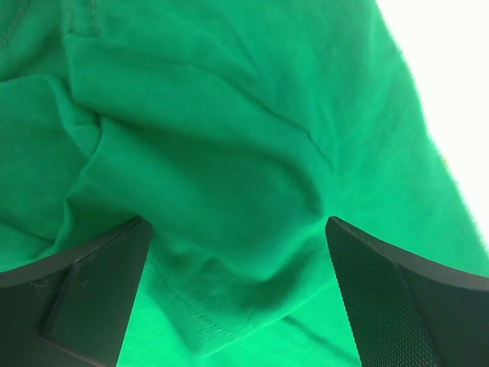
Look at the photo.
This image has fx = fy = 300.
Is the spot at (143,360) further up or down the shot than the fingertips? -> Down
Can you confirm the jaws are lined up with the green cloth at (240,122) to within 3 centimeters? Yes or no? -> No
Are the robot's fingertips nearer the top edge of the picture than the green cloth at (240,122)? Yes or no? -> No
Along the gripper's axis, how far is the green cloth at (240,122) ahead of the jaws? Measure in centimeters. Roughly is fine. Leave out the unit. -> 2
